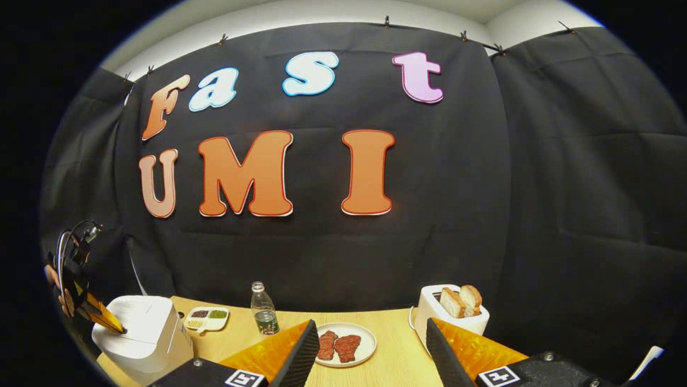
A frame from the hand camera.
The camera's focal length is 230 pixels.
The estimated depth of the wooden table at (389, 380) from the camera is 33 cm.
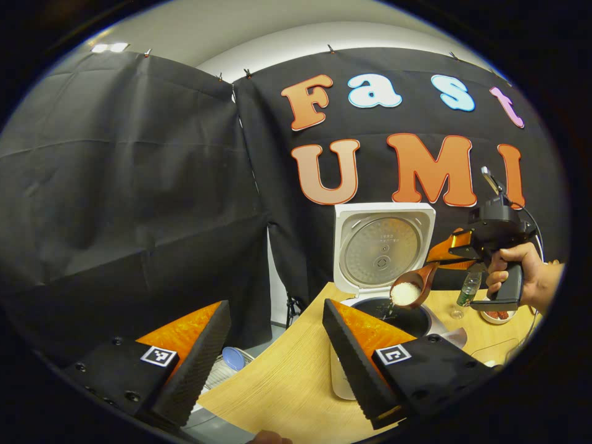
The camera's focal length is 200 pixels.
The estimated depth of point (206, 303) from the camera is 69 cm.
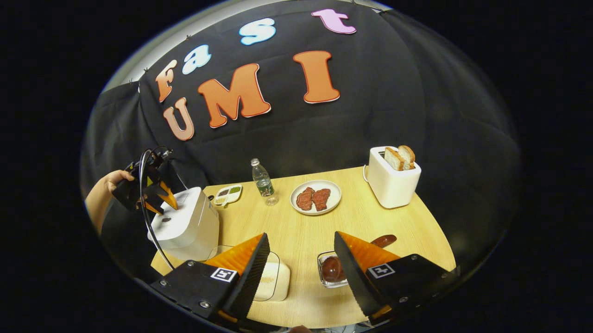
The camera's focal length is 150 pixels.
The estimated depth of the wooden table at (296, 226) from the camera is 47 cm.
